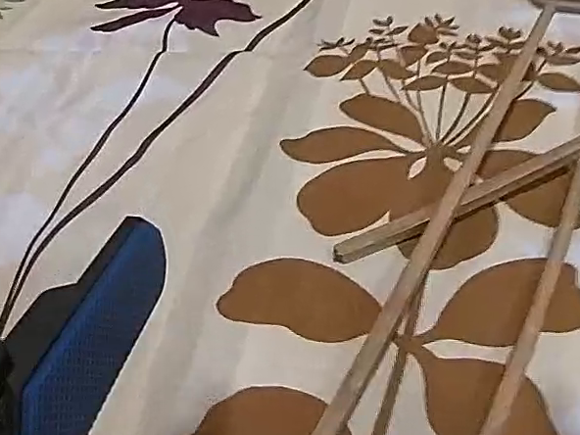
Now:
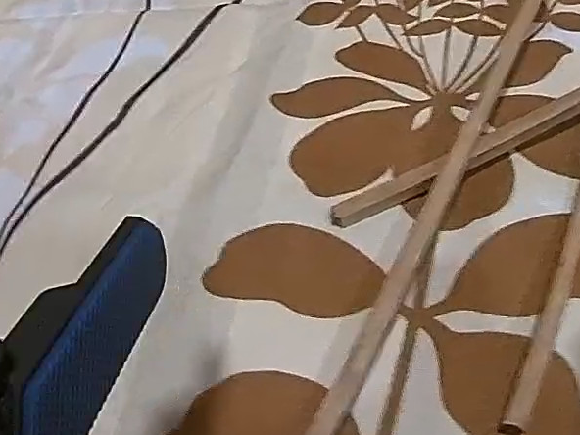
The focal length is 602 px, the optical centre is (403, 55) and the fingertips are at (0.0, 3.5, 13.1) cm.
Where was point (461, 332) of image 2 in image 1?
[446, 358]
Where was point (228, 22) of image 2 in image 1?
[241, 68]
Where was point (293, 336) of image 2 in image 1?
[298, 357]
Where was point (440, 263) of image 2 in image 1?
[429, 297]
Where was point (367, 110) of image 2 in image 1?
[368, 158]
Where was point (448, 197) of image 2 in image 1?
[438, 239]
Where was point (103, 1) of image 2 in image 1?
[121, 39]
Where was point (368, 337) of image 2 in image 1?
[364, 359]
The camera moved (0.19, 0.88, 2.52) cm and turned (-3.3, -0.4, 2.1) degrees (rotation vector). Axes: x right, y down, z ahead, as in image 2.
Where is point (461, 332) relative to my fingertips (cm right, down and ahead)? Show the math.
Match in image 1: (446, 358)
Lens distortion: too large to triangulate
Estimated depth ≈ 15.6 cm
Right of the camera ≈ 1.7 cm
Down from the camera ≈ 7.8 cm
Offset = (right, down, depth) - fingertips = (1.7, 7.8, 15.6) - (0.0, 3.5, 13.1) = (1.7, 4.3, 2.5) cm
If I closed now, would that point be between the fingertips? no
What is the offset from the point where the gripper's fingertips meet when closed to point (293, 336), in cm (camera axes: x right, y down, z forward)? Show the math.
Match in image 1: (298, 357)
Lens distortion: large, but it has little effect on this depth
Without the rotation = (298, 357) rotated by (3.3, 0.4, -2.1) degrees = (315, 318)
Parallax in x = 315 - 293 = 22 px
Pixels from centre = 315 - 403 = -88 px
Depth = (focal length × move right - pixels from centre × move ahead) / parallax = (602 × 0.19 - (-88) × 2.52) / 22 = (114.38 - (-221.76)) / 22 = 336.14 / 22 = 15.3 cm
Right of the camera ≈ -3.1 cm
Down from the camera ≈ 7.9 cm
Offset = (right, down, depth) - fingertips = (-3.1, 7.9, 15.3) - (0.0, 3.5, 13.1) = (-3.1, 4.4, 2.2) cm
If I closed now, would that point be between the fingertips? no
